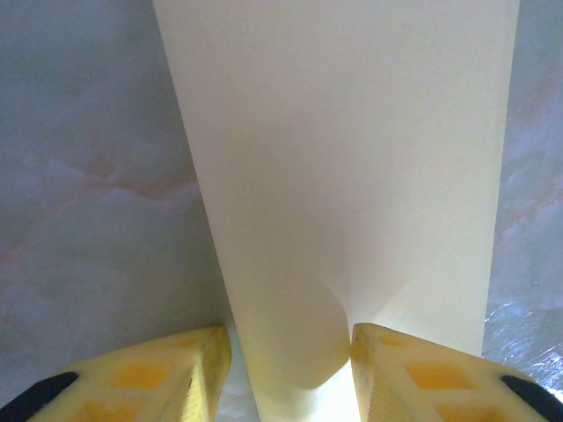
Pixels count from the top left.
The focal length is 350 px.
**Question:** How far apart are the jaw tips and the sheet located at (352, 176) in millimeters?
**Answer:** Something like 43 mm.

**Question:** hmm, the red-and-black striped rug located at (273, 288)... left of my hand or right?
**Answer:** I can't tell, because I don't see any red-and-black striped rug.

